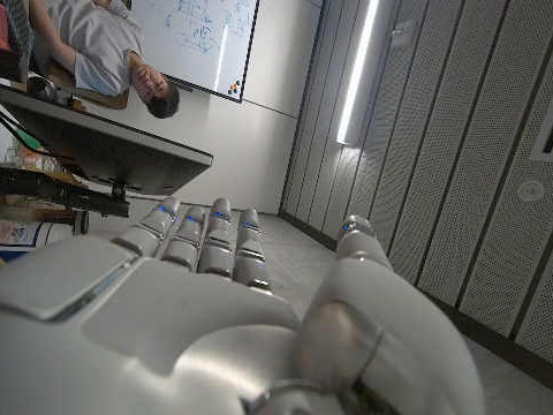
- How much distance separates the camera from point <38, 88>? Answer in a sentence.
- In this image, the depth of point <38, 88> is roughly 87.3 cm.
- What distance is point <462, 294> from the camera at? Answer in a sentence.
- Point <462, 294> is at a depth of 116.2 cm.
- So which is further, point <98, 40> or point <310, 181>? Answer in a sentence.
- Looking at point <98, 40> and point <310, 181>, the one further back is point <310, 181>.
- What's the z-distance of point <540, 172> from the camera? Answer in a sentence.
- The picture puts point <540, 172> at a depth of 99.2 cm.
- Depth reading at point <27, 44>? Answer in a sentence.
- In this image, the depth of point <27, 44> is roughly 75.3 cm.
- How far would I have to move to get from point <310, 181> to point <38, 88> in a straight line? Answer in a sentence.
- Point <310, 181> and point <38, 88> are 171.8 cm apart.
